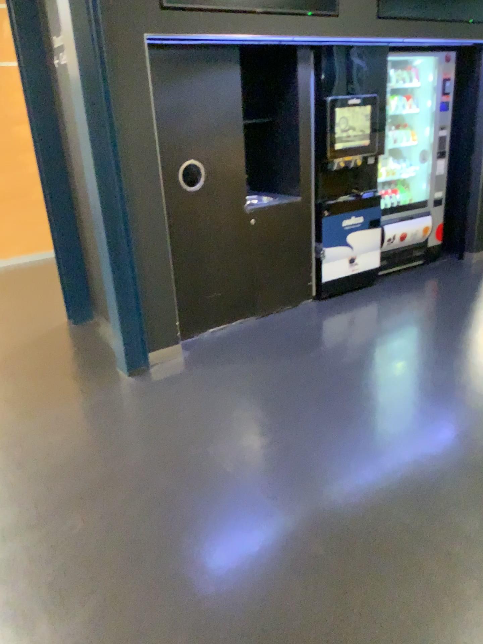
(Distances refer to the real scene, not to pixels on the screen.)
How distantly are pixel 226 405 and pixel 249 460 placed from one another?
52 cm

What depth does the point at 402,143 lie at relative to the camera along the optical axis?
4.79 metres

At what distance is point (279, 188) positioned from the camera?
4023 mm

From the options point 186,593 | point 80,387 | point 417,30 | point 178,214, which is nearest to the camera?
point 186,593

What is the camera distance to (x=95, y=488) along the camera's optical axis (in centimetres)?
227

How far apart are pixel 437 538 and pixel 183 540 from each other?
36.1 inches

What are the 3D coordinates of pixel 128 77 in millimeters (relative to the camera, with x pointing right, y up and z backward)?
(-590, 1246, -2789)

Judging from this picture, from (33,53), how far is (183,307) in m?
1.94

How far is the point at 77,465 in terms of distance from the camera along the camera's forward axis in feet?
7.97

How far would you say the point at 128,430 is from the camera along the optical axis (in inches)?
106

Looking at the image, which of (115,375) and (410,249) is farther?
(410,249)

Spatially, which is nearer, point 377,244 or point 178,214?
point 178,214

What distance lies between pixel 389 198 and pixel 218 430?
3.04 m

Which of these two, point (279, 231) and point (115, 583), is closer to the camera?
point (115, 583)

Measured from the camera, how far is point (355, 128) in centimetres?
397

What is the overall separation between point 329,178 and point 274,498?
278 cm

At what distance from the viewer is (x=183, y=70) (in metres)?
3.17

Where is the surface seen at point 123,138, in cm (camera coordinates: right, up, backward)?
(-64, 96, -288)

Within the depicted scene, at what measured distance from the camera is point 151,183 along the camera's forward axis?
3090 millimetres

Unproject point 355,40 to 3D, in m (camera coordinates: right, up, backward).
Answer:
(0.75, 1.81, -3.49)

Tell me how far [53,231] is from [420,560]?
3233mm

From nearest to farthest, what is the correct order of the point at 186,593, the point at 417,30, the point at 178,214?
the point at 186,593
the point at 178,214
the point at 417,30

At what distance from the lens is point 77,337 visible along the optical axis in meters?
3.88
